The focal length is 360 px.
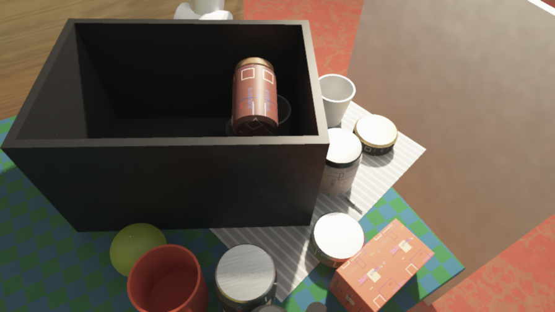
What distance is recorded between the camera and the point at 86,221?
558 millimetres

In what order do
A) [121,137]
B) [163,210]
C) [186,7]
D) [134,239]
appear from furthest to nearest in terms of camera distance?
[121,137], [186,7], [163,210], [134,239]

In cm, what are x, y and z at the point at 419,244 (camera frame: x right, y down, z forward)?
(20.2, 12.7, 51.6)

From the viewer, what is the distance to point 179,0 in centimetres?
84.8

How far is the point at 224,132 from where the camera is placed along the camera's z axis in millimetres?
723

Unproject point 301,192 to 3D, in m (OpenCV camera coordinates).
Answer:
(0.034, 0.052, 0.521)

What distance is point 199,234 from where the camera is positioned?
23.34 inches

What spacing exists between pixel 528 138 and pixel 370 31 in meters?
0.514

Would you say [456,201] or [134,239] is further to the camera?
[456,201]

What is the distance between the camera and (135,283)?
1.541 feet

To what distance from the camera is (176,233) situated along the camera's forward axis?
593 millimetres

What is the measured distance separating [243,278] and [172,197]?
0.534 feet

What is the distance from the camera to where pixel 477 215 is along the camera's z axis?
0.984 m

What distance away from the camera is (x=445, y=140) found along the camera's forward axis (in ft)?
3.209

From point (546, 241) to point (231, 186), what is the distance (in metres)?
1.658

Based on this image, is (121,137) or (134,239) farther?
(121,137)

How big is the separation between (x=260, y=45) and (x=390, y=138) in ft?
0.979

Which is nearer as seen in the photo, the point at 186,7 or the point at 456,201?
the point at 186,7

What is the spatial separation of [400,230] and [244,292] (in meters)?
0.248

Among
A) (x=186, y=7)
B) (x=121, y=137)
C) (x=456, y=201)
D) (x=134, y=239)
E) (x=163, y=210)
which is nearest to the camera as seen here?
(x=134, y=239)

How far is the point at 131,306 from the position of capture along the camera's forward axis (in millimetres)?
522

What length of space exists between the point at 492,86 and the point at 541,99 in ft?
0.338

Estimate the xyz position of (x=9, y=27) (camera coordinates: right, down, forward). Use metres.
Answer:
(-0.524, -0.252, 0.707)
